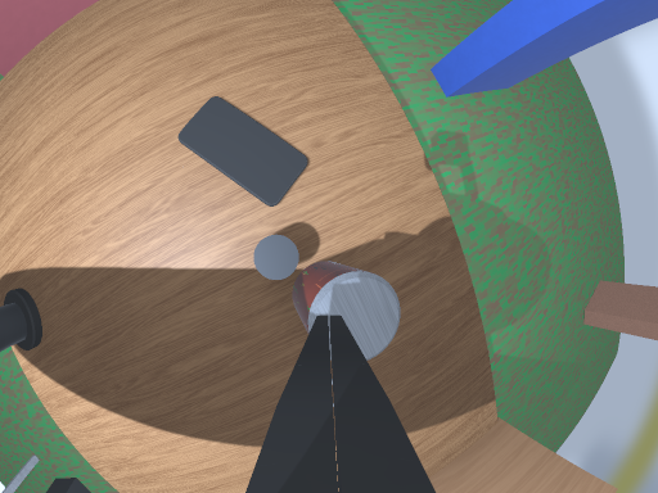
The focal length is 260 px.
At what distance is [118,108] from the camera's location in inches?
8.72

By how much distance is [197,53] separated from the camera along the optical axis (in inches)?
9.60

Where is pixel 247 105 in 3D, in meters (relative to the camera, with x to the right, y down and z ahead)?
(-0.095, -0.164, 0.265)

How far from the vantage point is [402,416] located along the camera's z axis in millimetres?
325

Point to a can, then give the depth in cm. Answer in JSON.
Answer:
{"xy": [350, 301], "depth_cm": 18.3}

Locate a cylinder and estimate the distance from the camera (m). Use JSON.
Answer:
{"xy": [275, 257], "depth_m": 0.221}

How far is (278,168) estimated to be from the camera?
0.268 meters

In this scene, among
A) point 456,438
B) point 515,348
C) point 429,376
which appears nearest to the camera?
point 429,376

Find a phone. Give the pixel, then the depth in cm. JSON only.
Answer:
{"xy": [243, 150], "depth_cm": 25.8}

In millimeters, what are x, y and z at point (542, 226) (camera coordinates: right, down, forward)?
(1500, -140, 1399)

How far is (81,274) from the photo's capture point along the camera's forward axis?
0.710 feet

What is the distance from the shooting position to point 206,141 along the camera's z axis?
0.812ft

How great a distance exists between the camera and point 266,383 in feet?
0.907

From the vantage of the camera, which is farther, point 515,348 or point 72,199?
point 515,348

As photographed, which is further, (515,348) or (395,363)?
(515,348)

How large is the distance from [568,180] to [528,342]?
4.667 ft

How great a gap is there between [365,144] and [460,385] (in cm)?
39.9

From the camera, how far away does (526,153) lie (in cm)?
135.1

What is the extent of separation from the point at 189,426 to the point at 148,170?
32.4cm

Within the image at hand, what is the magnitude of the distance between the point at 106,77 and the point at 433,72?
57.86 inches
